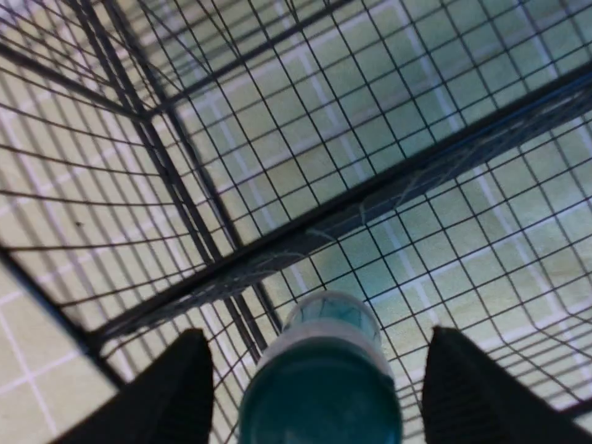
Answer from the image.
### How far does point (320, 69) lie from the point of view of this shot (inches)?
10.2 in

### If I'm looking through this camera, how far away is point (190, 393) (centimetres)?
9.9 cm

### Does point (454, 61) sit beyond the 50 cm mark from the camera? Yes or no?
no

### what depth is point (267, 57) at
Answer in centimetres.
26.1 cm

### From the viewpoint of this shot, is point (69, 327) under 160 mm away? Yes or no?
yes

